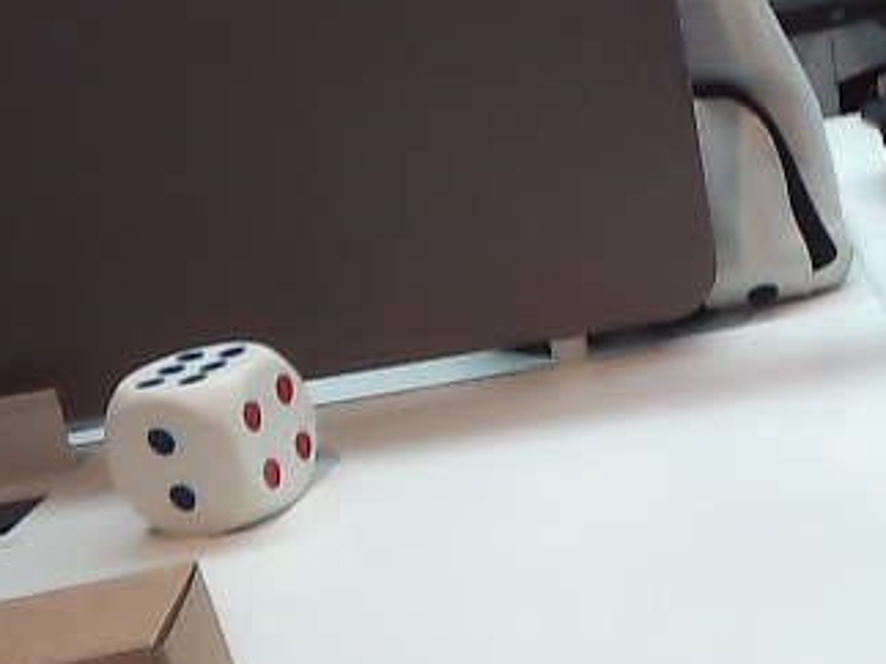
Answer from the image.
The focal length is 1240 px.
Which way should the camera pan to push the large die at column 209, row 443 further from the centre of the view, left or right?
right

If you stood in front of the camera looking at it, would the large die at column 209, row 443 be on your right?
yes

